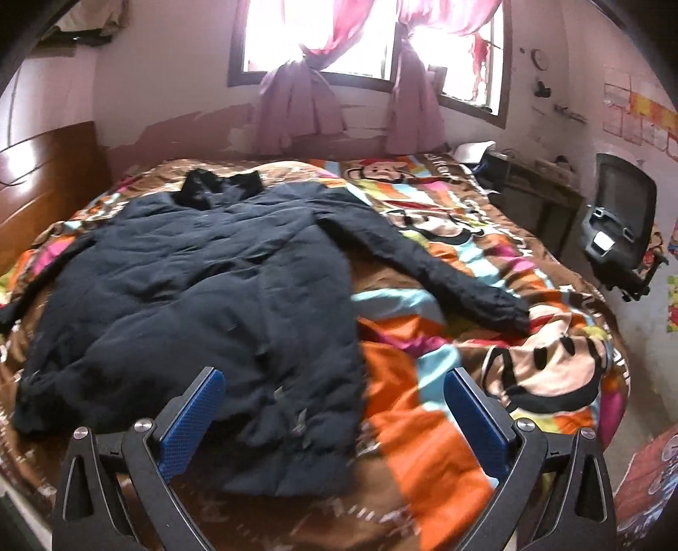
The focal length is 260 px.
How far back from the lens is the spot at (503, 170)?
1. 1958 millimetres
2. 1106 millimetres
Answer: 2. 1106 millimetres
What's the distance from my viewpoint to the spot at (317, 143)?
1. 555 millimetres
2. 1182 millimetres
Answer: 2. 1182 millimetres
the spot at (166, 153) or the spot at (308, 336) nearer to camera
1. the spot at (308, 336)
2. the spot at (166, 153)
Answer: 1. the spot at (308, 336)
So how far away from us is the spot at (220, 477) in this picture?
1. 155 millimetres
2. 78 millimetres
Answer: 1. 155 millimetres
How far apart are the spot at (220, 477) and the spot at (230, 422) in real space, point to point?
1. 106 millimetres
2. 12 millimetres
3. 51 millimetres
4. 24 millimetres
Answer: 3. 51 millimetres
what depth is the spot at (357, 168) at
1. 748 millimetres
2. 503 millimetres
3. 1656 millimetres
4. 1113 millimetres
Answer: 4. 1113 millimetres
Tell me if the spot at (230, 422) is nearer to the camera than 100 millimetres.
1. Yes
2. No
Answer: 2. No
